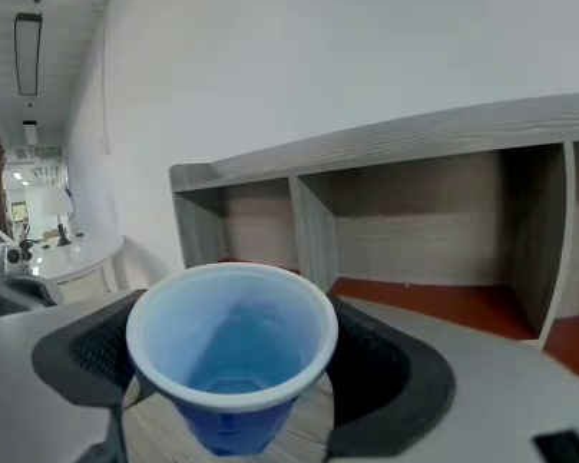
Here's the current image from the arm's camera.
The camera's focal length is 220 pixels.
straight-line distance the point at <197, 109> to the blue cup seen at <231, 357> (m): 0.62
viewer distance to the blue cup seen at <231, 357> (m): 0.11
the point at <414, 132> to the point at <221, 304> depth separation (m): 0.19
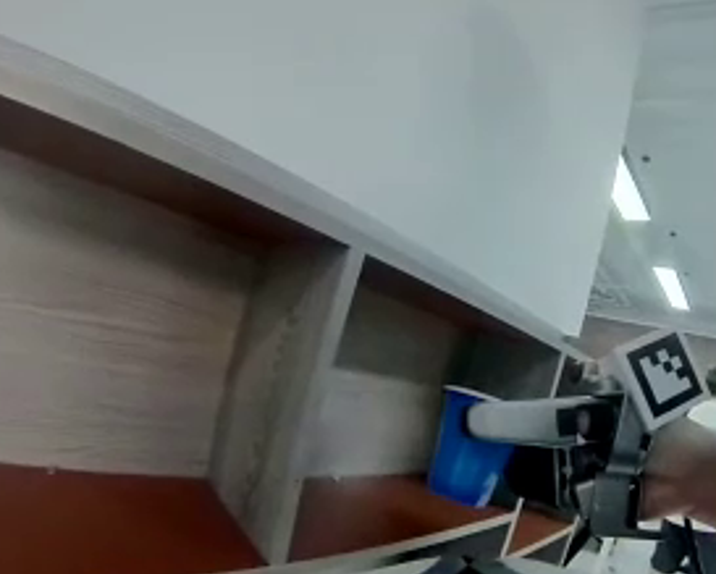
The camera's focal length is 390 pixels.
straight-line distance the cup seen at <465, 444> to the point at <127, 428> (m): 0.25
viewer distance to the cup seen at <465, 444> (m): 0.25
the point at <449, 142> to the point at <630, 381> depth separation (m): 0.24
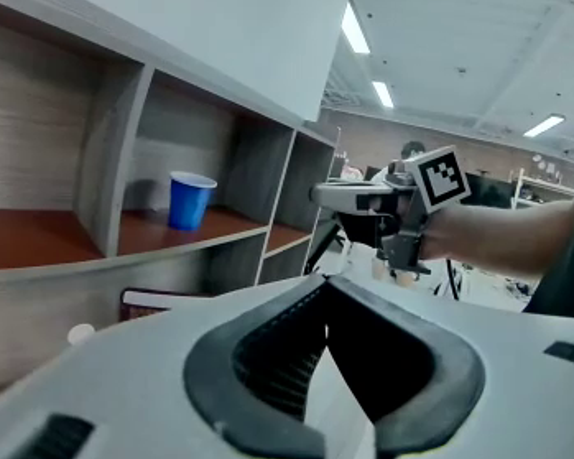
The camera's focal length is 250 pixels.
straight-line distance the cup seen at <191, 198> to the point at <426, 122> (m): 5.00
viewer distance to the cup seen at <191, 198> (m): 0.36
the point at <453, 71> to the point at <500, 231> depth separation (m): 2.15
